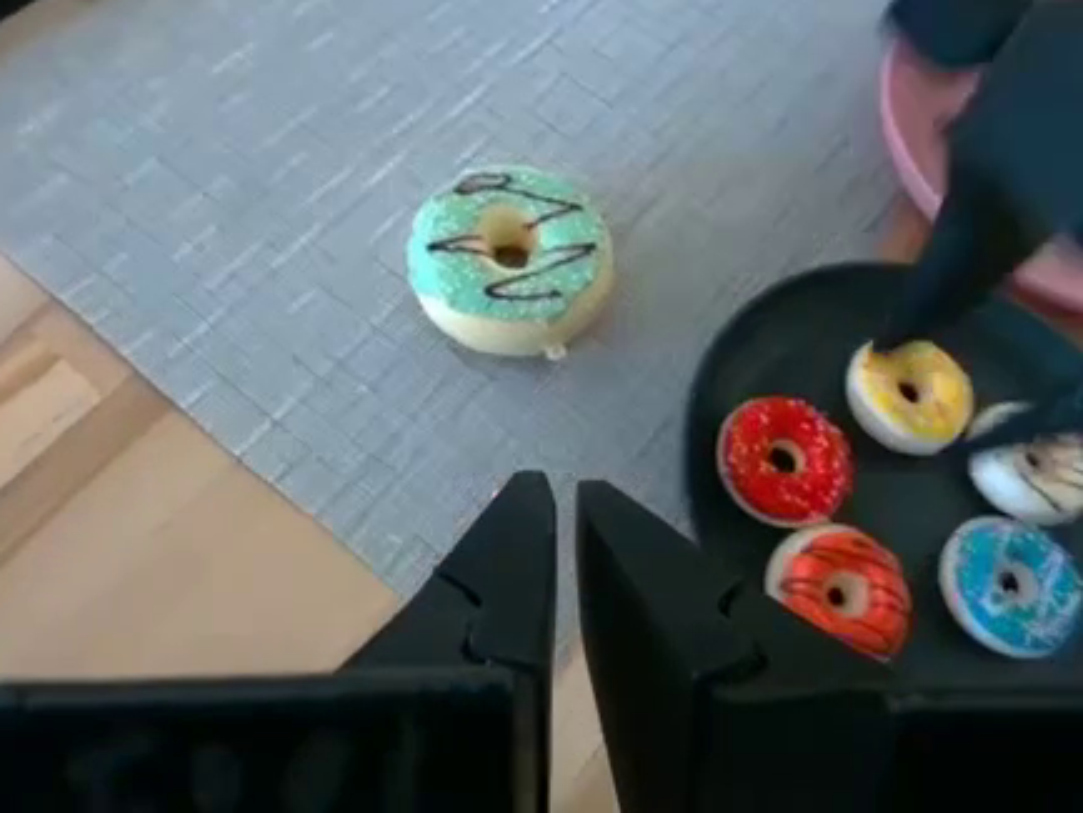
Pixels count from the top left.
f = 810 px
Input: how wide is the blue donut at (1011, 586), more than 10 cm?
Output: no
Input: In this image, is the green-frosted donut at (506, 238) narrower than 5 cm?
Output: no
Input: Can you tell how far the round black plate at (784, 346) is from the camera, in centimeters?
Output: 33.4
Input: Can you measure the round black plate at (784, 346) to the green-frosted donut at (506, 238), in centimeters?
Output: 12.3
